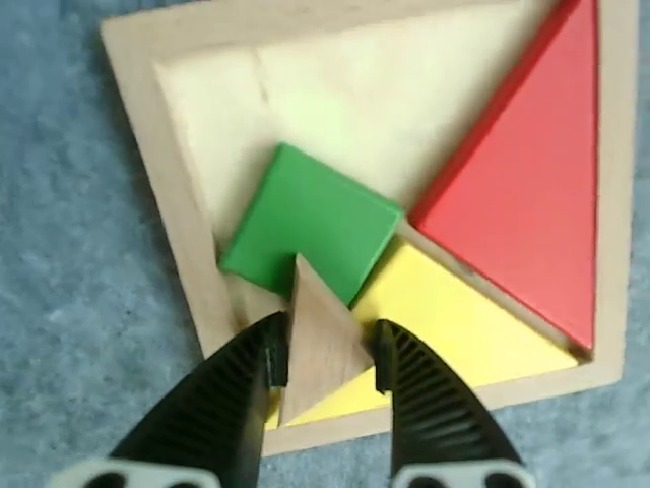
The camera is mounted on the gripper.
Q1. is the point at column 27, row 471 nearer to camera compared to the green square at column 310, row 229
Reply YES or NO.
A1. NO

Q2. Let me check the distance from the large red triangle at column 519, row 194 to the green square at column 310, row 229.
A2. 5.3 centimetres

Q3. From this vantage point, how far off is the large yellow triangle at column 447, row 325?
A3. 12.6 centimetres

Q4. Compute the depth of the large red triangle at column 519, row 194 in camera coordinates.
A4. 11.5 centimetres

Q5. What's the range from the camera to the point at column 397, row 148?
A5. 11.7 centimetres

